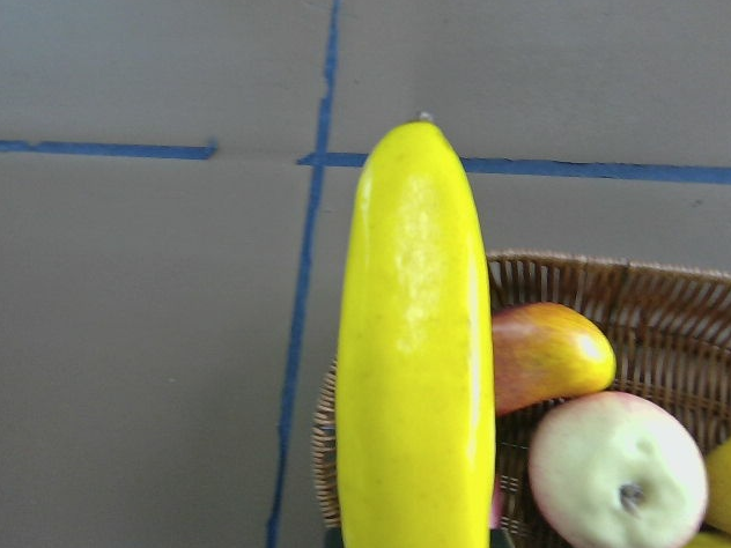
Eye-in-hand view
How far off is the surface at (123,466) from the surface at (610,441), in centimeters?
34.2 centimeters
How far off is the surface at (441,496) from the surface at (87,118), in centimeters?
44.7 centimeters
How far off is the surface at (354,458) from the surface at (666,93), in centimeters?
31.4 centimeters
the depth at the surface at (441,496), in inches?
5.0 inches
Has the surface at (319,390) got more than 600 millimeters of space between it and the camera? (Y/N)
N
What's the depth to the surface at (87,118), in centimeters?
44.8 centimeters
